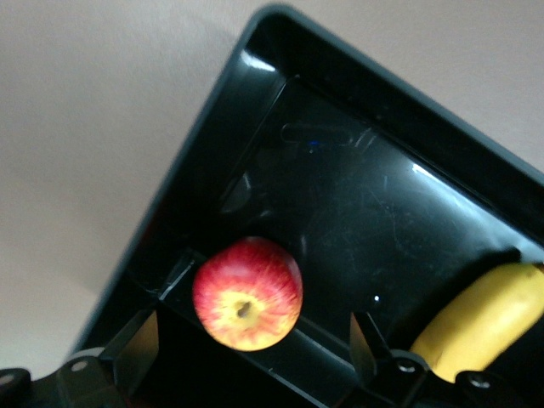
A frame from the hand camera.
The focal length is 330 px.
Input: What is the depth gap between the gripper fingertips and the banana, along the approach direction only?
[1] 8.7 cm
[2] 5.0 cm
[3] 2.9 cm
Output: 2
Input: What is the depth gap between the gripper fingertips and the red-and-yellow apple, along the approach direction only?
[1] 1.1 cm
[2] 2.1 cm
[3] 3.9 cm
Output: 3
Input: What left/right and up/down correction puts the red-and-yellow apple dead ahead of the jaws in centimeters?
Output: Left by 0.6 cm and up by 0.5 cm.
Input: So is the banana left of the fingers, or right of them?
[1] left
[2] right
Output: 2
